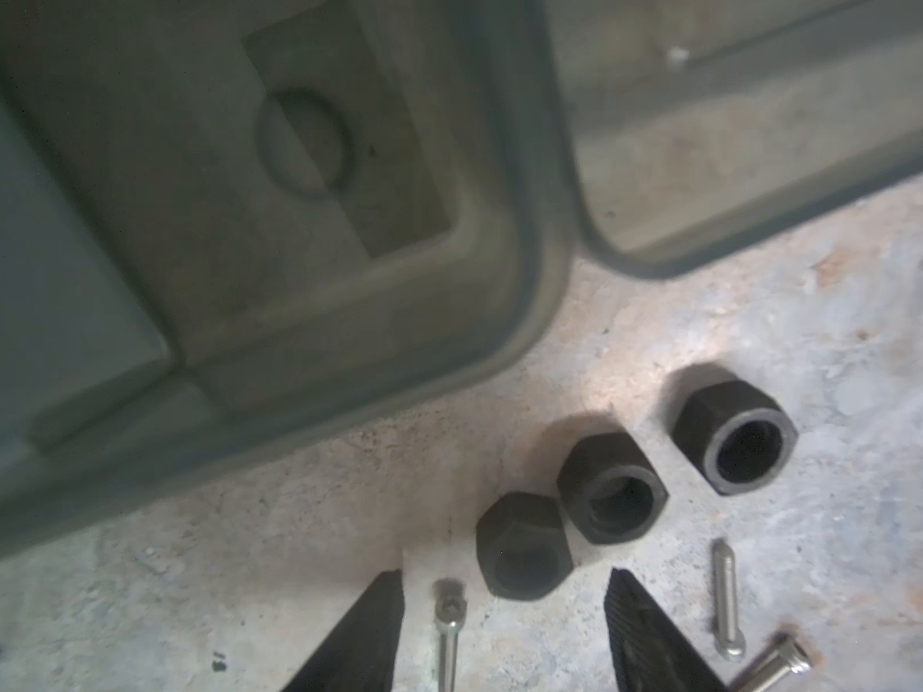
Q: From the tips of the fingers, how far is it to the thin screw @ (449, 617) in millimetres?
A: 21 millimetres.
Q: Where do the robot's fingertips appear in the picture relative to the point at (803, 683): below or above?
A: Above.
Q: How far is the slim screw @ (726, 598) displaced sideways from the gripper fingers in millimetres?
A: Right: 62 millimetres.
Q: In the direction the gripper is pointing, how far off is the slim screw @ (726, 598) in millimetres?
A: 8 millimetres.
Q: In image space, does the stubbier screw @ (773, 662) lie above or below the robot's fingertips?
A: Below.
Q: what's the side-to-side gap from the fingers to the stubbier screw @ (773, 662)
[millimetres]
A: Right: 84 millimetres.
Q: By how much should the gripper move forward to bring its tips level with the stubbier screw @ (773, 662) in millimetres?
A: 7 millimetres.
